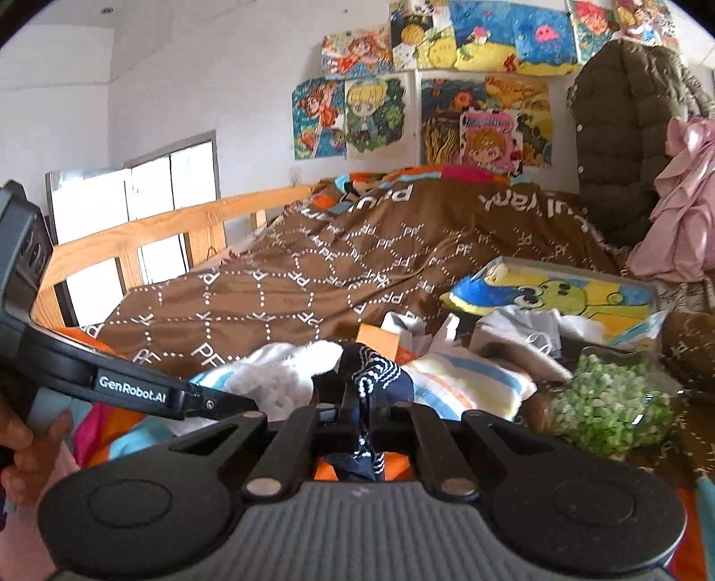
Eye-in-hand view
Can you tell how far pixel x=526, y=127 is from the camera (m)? 1.032 metres
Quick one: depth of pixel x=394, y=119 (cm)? 119.3 centimetres
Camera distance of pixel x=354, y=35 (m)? 1.071 metres
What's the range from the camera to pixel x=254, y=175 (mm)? 1485 millimetres
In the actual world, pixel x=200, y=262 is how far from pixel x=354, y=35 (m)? 1.190 metres
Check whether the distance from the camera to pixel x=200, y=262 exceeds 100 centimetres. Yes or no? no
